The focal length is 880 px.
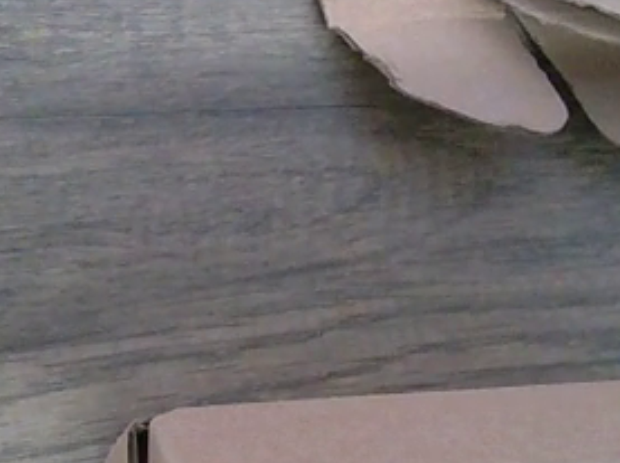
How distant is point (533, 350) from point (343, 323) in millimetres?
56

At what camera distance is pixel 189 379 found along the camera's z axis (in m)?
0.233

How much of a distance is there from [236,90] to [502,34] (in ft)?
0.270

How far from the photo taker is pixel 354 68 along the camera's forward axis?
274 mm

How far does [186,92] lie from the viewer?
258mm

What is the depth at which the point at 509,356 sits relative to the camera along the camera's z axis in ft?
0.848

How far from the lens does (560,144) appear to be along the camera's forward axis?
283 mm

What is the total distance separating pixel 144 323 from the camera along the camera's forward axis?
0.769ft

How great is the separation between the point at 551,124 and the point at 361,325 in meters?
0.075

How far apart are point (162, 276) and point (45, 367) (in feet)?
0.133

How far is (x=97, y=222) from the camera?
239 mm

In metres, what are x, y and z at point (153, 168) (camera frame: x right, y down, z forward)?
(-0.045, -0.018, 0.248)

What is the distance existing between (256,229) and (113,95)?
0.057 meters

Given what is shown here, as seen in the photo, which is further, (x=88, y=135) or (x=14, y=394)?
(x=88, y=135)

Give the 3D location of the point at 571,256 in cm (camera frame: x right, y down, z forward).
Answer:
(7.5, 0.8, 27.3)

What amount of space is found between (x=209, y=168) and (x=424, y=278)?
0.226 feet

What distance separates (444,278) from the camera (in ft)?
0.855

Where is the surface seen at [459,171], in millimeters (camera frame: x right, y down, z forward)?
(43, -17, 272)

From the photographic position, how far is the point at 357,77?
0.273 m
